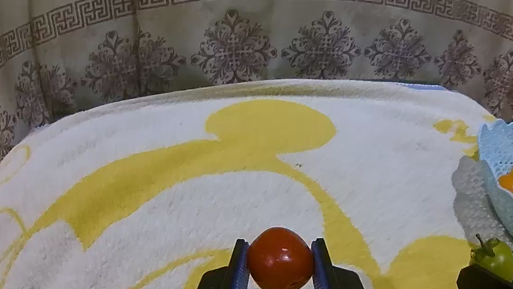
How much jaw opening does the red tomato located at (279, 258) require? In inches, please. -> 1.0
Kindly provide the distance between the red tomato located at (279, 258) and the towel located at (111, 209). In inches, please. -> 7.2
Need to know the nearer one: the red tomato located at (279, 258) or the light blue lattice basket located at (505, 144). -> red tomato
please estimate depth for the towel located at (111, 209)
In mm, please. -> 214
